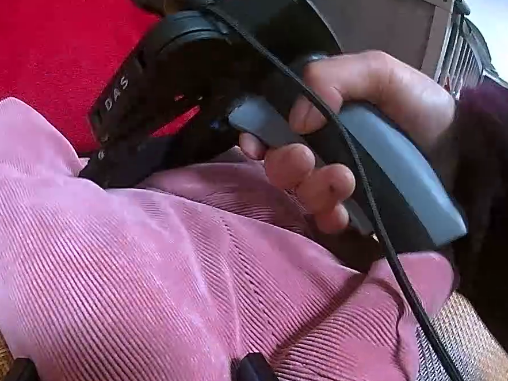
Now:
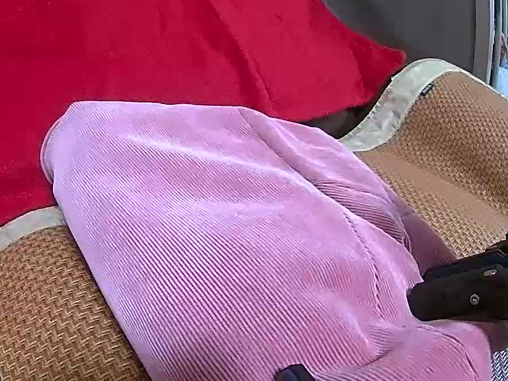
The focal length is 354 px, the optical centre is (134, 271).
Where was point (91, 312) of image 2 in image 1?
out of view
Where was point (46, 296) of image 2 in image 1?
out of view
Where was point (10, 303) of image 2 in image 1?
out of view
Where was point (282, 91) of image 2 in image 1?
hidden
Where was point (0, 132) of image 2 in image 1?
out of view
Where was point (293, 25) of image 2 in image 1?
hidden
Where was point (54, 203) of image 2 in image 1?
out of view
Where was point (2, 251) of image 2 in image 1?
out of view
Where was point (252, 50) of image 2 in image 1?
hidden
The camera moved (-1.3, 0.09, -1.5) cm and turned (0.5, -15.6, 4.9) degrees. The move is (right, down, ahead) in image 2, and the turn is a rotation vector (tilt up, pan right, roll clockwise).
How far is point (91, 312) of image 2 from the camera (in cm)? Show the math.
In image 1: out of view, so can't triangulate
Depth by eye ≈ 22.5 cm
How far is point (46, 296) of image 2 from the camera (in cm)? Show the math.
In image 1: out of view, so can't triangulate
Depth by eye ≈ 24.2 cm
